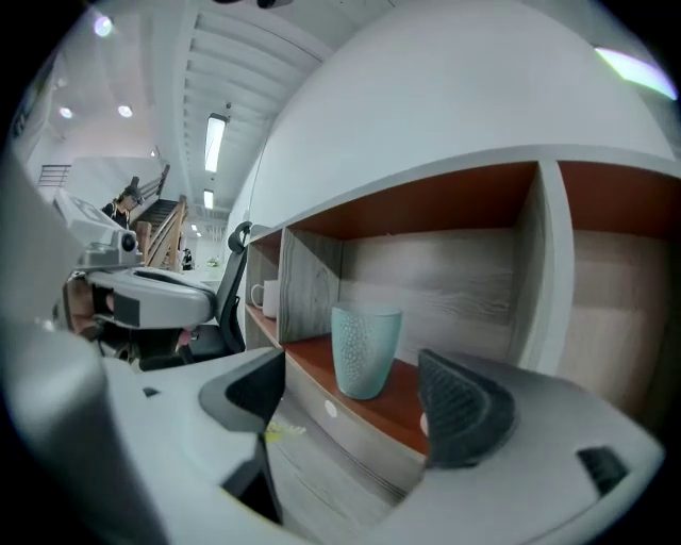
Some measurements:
Quick check: how far is the spot at pixel (297,409) from the cup at (365,349)? Measure in m. 0.519 m
What's the z-distance of the cup at (365,349) from the camera? Measure in m. 0.137 m
Please report the distance between the lens and the spot at pixel (297,409). Measure in m. 0.430 m
Is the gap between the camera and the spot at pixel (449,216) smaller than 0.2 m? (yes/no) yes
